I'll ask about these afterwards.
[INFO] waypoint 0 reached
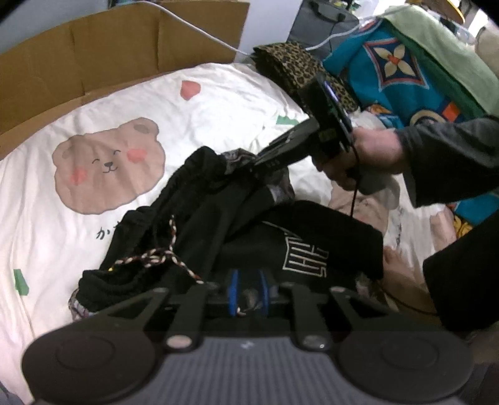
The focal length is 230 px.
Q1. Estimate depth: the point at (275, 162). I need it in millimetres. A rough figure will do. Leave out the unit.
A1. 280

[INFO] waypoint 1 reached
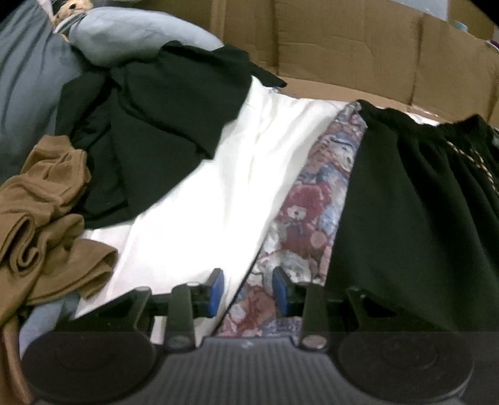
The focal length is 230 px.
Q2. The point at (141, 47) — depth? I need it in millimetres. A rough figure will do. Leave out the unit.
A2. 197

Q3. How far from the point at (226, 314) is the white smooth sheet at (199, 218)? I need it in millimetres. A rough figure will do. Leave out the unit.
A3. 87

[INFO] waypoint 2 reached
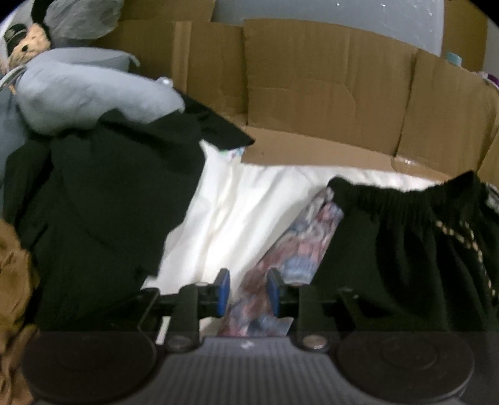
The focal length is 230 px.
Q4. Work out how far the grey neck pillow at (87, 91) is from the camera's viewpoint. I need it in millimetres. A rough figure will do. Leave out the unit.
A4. 161

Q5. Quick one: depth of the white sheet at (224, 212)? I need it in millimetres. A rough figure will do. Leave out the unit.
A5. 241

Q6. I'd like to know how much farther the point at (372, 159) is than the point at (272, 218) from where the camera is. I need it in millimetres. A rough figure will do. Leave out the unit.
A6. 96

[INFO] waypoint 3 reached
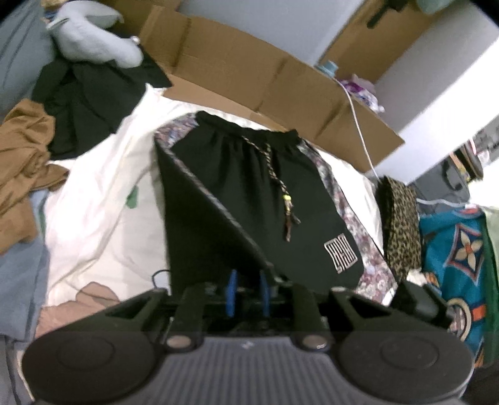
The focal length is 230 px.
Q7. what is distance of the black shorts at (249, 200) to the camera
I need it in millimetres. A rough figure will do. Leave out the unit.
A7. 447

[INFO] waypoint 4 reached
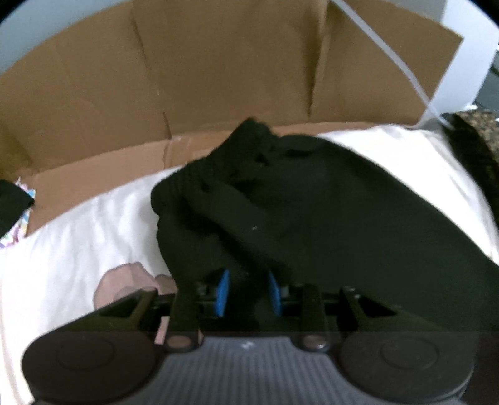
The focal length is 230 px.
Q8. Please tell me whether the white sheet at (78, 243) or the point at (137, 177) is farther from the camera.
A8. point at (137, 177)

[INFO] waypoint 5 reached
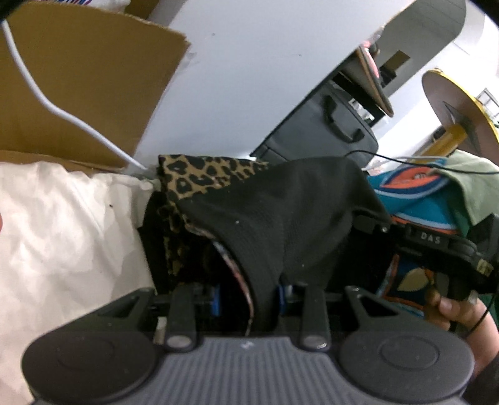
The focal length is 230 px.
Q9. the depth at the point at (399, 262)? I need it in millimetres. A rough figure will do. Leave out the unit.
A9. 295

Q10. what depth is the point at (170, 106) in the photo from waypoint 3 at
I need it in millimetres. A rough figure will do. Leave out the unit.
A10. 479

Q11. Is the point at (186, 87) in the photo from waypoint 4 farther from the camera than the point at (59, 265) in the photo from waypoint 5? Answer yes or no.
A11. Yes

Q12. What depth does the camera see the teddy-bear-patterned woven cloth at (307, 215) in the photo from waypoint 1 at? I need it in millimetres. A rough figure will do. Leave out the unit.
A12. 173

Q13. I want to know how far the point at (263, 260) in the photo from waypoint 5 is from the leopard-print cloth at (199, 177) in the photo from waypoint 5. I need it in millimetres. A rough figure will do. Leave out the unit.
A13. 165

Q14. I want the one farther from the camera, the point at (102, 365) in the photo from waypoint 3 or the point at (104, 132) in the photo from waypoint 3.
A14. point at (104, 132) in the photo from waypoint 3

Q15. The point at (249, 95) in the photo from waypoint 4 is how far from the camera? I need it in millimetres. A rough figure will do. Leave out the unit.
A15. 282

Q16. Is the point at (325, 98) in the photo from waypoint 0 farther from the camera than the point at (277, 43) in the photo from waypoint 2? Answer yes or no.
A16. No

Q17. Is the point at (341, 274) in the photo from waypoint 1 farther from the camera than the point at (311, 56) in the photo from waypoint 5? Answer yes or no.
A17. No

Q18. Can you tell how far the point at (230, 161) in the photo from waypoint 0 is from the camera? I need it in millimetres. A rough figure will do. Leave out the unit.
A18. 312

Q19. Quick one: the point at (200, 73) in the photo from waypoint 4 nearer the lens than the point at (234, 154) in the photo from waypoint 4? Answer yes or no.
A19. No

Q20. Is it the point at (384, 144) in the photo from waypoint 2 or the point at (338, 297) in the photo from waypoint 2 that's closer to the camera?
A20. point at (338, 297) in the photo from waypoint 2

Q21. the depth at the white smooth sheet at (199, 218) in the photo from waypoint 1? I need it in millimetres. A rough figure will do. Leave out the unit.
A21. 196

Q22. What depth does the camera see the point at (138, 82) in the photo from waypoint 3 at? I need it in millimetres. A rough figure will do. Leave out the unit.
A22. 368

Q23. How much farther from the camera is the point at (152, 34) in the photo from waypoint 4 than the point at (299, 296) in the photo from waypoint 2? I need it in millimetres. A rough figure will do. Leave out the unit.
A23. 97

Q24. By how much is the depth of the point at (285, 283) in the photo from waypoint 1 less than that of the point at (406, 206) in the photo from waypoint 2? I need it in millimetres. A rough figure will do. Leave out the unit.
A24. 102

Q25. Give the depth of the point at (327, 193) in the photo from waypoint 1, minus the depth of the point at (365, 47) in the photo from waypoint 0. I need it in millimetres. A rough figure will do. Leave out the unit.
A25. -281

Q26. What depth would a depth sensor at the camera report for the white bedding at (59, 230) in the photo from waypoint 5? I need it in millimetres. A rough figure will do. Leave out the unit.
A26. 166

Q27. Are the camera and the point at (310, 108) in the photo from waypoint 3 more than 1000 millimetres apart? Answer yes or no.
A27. No

